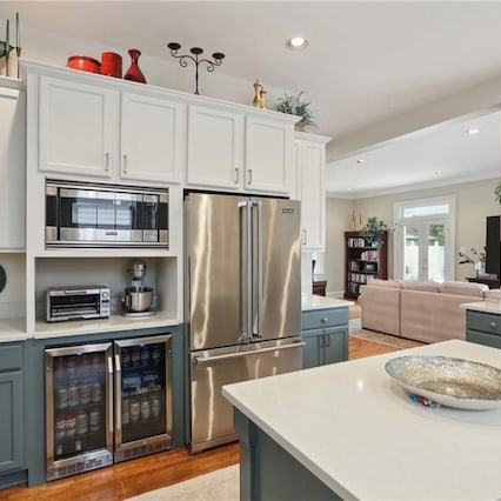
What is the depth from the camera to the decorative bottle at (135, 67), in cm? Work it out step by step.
Edges: (135, 49), (135, 82)
Actual size parallel to the image plane ≈ 23.1 cm
Size in pixels = 82 − 49 = 33 px
Focal length ≈ 370 px
Distance from the camera = focal length × actual size / size in pixels = 370 × 23.1 / 33 = 259.0 cm
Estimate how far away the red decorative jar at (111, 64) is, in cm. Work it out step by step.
Edges: (112, 51), (112, 77)
Actual size parallel to the image plane ≈ 17.4 cm
Size in pixels = 77 − 51 = 26 px
Distance from the camera = focal length × actual size / size in pixels = 370 × 17.4 / 26 = 247.6 cm
